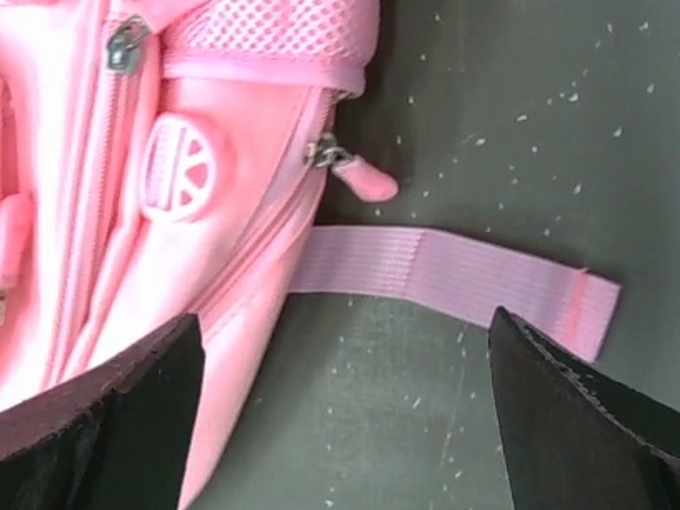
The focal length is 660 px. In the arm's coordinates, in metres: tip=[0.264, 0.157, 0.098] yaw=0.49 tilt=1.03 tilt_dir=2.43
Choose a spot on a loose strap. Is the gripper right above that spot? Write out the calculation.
Loose strap: pixel (447, 284)
Spot straight below the gripper: (478, 308)
Offset right in the picture ≈ -0.011 m
Offset up in the picture ≈ 0.008 m
Picture right, in the arm's axes = (cos(yaw), sin(yaw)) = (cos(0.49), sin(0.49)) = (0.882, 0.471)
Picture up, in the arm's axes = (-sin(yaw), cos(yaw)) = (-0.471, 0.882)
Move = offset right * picture right + offset up * picture up = -0.011 * (0.882, 0.471) + 0.008 * (-0.471, 0.882) = (-0.013, 0.002) m
Goal = tip + move = (0.264, 0.157) + (-0.013, 0.002) = (0.251, 0.159) m
Distance to move = sqrt((-0.013)^2 + 0.002^2) = 0.013 m
Lined up (within 0.02 m)? 0.013 < 0.02, so yes
